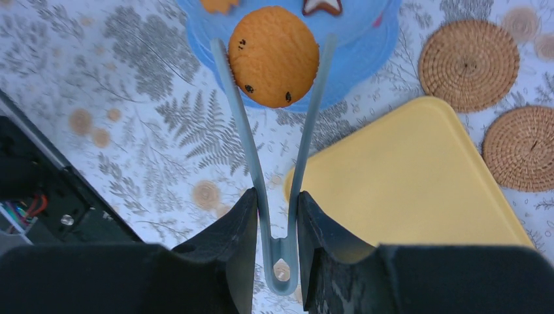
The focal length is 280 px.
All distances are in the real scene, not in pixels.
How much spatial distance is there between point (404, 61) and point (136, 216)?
40.7 centimetres

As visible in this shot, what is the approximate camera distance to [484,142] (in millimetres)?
324

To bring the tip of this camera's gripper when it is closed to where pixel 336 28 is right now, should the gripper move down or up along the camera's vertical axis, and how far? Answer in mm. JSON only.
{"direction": "up", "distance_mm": 132}

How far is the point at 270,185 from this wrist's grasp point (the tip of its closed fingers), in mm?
218

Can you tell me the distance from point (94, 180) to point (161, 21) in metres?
0.24

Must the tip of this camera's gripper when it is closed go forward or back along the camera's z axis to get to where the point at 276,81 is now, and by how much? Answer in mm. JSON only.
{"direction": "back", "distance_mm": 25}

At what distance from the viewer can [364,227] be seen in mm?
350

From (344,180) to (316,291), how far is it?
28.6 centimetres

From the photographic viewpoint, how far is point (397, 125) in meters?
0.34

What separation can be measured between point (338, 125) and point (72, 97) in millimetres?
378

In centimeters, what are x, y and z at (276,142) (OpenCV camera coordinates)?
(-0.4, -2.2, 36.3)

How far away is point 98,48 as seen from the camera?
395 millimetres

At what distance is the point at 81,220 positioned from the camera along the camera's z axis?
407 mm

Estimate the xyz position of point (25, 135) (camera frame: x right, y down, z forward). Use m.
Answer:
(-0.376, -0.037, 0.414)

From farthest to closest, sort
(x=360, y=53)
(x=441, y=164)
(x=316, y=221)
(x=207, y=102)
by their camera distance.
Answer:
(x=207, y=102)
(x=441, y=164)
(x=360, y=53)
(x=316, y=221)

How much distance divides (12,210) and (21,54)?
0.766 feet

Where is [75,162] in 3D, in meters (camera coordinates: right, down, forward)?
(-0.297, 0.003, 0.407)

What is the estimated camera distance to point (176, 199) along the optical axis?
1.268 ft

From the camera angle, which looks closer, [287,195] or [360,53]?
[360,53]

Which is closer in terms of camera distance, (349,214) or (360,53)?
(360,53)

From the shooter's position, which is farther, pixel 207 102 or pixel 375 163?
pixel 207 102

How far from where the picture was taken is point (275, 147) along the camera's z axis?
36.4 centimetres

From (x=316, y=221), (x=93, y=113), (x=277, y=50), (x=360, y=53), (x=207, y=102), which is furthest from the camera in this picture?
(x=93, y=113)

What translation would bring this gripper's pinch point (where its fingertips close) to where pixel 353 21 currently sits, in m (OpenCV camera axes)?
(0.064, -0.137, 0.092)

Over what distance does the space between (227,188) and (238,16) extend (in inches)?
8.23

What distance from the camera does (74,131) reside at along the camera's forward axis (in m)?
0.41

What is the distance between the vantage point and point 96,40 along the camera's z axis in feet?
1.29
